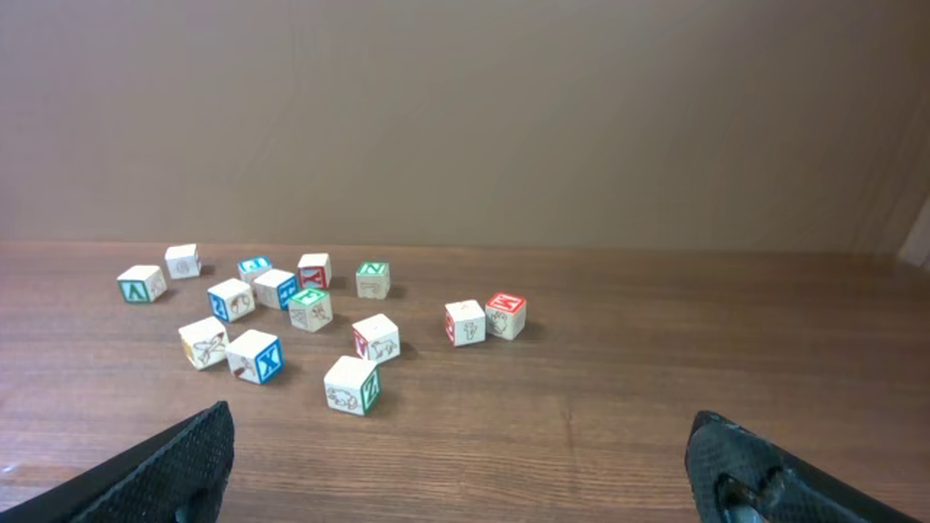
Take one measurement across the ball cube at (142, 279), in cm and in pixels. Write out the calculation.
True span ≈ 3.9 cm
Edge pixels: (142, 266), (142, 302)
Apparent span = 302 - 266 = 36 px
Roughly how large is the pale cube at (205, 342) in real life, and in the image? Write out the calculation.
True span ≈ 3.9 cm
Edge pixels: (198, 321), (213, 363)
Apparent span = √((213 - 198)² + (363 - 321)²) = 45 px
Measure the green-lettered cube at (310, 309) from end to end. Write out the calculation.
True span ≈ 4.0 cm
Edge pixels: (289, 314), (330, 306)
Apparent span = √((330 - 289)² + (314 - 306)²) = 42 px
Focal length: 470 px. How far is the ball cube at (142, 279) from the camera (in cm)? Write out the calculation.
Depth = focal length · true span / apparent span = 470 · 3.9 / 36 = 50.9 cm
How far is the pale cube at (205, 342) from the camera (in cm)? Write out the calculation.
Depth = focal length · true span / apparent span = 470 · 3.9 / 45 = 40.7 cm
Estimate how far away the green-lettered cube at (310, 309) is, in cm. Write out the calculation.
Depth = focal length · true span / apparent span = 470 · 4.0 / 42 = 44.8 cm
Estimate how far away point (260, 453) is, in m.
0.32
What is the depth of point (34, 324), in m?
0.46
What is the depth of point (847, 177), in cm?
57.6
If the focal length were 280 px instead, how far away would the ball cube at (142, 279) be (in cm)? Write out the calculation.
Depth = focal length · true span / apparent span = 280 · 3.9 / 36 = 30.3 cm
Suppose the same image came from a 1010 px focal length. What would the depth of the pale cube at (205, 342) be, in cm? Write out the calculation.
Depth = focal length · true span / apparent span = 1010 · 3.9 / 45 = 87.5 cm
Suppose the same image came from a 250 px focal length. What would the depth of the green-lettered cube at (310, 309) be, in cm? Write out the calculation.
Depth = focal length · true span / apparent span = 250 · 4.0 / 42 = 23.8 cm
